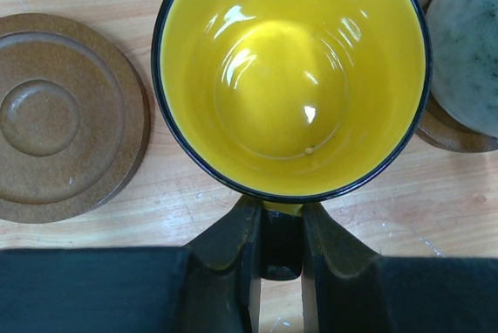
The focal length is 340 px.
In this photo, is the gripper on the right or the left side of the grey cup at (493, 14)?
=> left
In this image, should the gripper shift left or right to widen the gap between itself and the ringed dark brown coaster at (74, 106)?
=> right
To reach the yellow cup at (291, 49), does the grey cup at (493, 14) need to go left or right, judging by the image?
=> left
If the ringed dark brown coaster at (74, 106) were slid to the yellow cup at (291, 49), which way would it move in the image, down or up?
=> up
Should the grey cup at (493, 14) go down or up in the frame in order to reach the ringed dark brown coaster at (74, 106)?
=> down
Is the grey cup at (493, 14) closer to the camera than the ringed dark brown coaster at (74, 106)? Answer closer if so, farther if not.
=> closer
